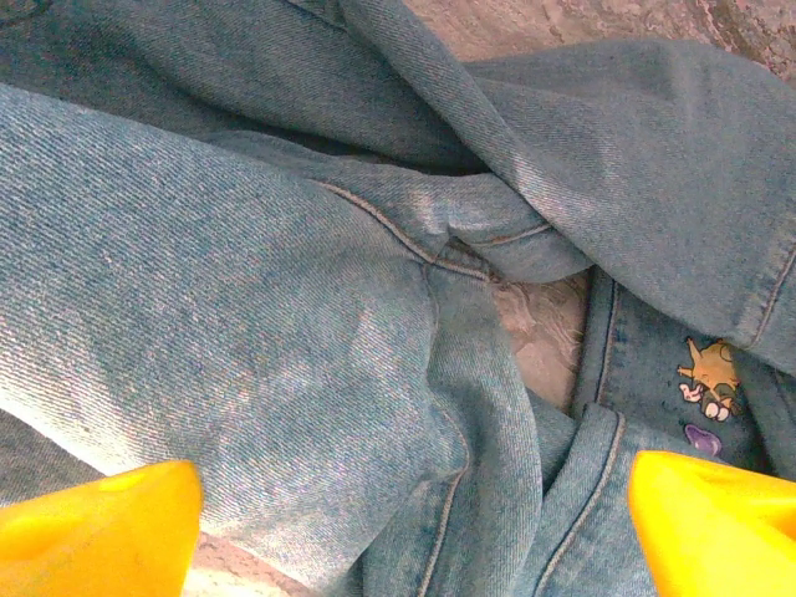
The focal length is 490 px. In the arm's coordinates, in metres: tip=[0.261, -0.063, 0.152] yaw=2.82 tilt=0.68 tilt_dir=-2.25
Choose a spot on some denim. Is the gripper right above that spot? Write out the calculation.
Denim: at (269, 208)
Where the gripper would land: (352, 443)
Error right in the picture ≈ -0.029 m
Error up in the picture ≈ 0.067 m
Picture right, in the arm's axes = (cos(yaw), sin(yaw)) = (cos(2.82), sin(2.82)) = (-0.949, 0.316)
Picture up, in the arm's axes = (-sin(yaw), cos(yaw)) = (-0.316, -0.949)
Move = error right × picture right + error up × picture up = -0.029 × (-0.949, 0.316) + 0.067 × (-0.316, -0.949) = (0.006, -0.073) m
Goal = tip + move = (0.261, -0.063) + (0.006, -0.073) = (0.267, -0.136) m
Distance to move = √(0.006² + (-0.073)²) = 0.073 m
Lined up (within 0.02 m)? 0.073 ≥ 0.02, so no
